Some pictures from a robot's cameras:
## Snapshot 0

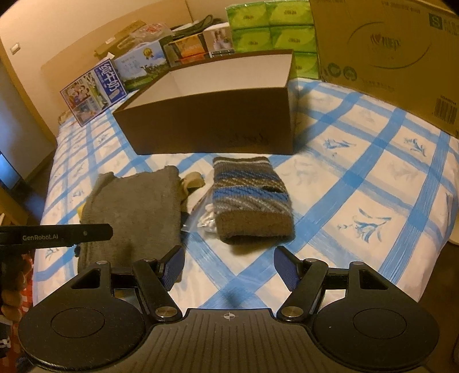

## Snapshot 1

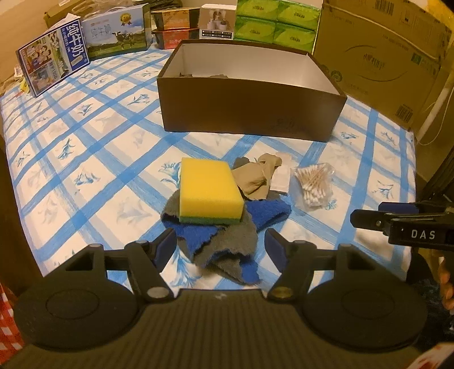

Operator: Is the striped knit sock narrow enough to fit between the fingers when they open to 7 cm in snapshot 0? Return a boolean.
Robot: False
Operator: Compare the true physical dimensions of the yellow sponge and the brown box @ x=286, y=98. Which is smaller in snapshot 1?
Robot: The yellow sponge
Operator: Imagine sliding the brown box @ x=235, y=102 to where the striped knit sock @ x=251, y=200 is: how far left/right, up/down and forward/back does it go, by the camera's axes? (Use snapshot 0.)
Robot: Right 1.6 cm / down 13.8 cm / back 4.6 cm
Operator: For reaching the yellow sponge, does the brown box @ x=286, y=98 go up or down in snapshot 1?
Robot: Down
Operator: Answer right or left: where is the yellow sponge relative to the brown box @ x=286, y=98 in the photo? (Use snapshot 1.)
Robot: Left
